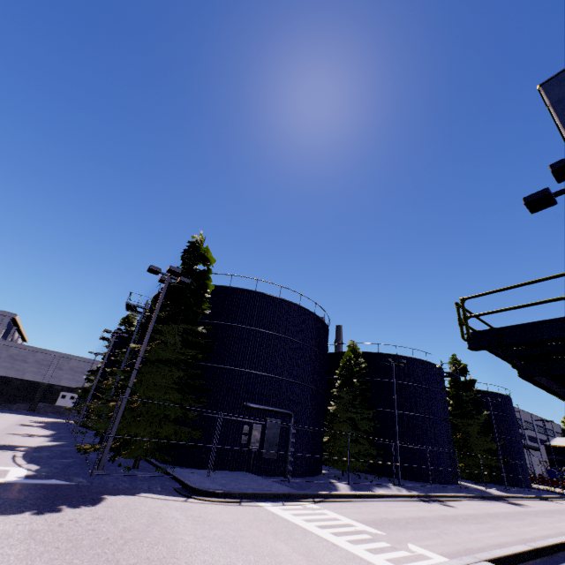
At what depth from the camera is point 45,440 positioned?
20.7 m

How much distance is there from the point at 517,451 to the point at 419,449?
81.6 feet

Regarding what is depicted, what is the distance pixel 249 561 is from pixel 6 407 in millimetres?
66576

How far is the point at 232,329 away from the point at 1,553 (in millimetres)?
15778

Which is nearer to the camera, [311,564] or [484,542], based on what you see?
[311,564]

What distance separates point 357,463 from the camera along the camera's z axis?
909 inches

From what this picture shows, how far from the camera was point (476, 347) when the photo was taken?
253 inches

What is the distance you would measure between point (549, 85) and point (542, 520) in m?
23.3

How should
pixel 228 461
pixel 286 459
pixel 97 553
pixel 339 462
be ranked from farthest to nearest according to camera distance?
pixel 339 462 → pixel 286 459 → pixel 228 461 → pixel 97 553

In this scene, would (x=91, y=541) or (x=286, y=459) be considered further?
(x=286, y=459)

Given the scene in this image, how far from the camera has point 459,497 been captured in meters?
20.8

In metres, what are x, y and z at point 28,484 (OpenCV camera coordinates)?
(-8.82, 7.01, 9.81)

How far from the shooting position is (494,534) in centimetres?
1206

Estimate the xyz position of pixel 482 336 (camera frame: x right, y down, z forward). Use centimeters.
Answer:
(457, 124, 646)

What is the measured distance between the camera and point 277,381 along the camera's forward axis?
67.3 ft

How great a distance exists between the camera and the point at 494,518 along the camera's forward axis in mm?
15500

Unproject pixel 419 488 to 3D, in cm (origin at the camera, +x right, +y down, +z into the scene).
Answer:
(1115, 1674, 2294)

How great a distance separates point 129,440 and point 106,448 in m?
1.75

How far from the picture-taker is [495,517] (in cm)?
1579

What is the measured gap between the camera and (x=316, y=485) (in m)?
17.3

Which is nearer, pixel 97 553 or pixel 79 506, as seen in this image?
pixel 97 553

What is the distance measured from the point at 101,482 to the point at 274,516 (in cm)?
693

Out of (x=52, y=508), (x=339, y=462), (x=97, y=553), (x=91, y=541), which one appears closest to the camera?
(x=97, y=553)
